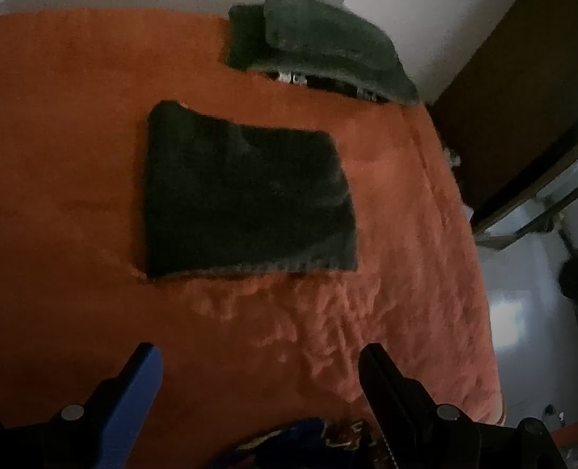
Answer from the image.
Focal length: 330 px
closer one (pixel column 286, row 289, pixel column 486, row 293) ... pixel column 286, row 289
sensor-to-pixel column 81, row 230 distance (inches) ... 14.9
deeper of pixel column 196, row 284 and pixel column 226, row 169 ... pixel column 226, row 169
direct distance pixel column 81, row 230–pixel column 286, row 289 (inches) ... 11.7
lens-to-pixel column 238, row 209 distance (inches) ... 17.6
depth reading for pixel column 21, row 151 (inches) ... 15.4
